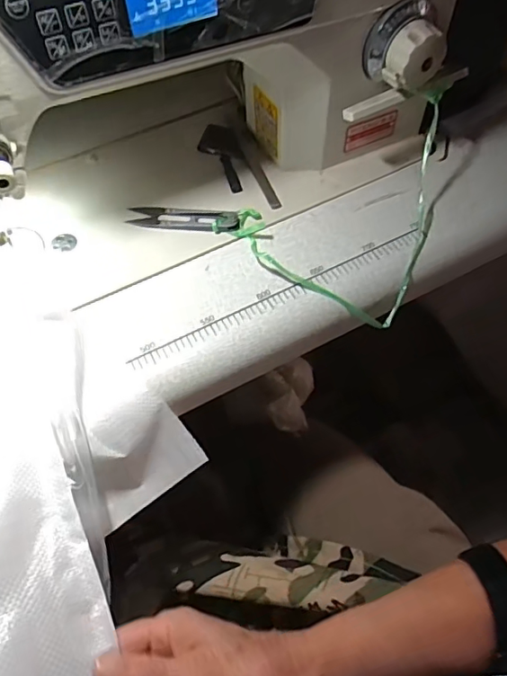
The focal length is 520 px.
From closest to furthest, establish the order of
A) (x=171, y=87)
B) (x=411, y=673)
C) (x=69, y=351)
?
(x=411, y=673), (x=69, y=351), (x=171, y=87)

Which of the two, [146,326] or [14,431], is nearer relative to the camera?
[14,431]

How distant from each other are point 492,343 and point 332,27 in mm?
512

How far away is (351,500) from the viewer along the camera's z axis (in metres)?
0.524

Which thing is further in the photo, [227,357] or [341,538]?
[341,538]

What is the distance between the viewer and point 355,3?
1.196ft

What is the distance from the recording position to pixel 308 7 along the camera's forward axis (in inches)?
13.68

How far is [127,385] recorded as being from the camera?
0.375m

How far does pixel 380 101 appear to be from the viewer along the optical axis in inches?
16.31

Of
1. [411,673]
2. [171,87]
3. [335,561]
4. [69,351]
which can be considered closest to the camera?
[411,673]

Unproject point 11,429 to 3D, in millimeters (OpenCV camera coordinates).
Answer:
(-156, 59, 334)

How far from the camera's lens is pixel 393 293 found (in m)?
0.413

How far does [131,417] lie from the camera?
36.9 centimetres

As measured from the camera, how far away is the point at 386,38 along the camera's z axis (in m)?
0.384

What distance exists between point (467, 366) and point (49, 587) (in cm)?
66.0

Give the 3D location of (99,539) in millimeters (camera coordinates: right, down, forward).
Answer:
(-96, 125, 321)

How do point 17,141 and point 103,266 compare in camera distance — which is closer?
point 17,141

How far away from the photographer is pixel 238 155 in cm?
48.7

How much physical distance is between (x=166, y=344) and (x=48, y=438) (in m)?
0.105

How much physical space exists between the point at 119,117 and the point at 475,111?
1.217 feet

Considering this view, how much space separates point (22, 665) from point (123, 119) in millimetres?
509

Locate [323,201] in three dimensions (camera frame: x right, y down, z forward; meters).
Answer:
(0.061, -0.120, 0.456)

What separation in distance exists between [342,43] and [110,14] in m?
0.176
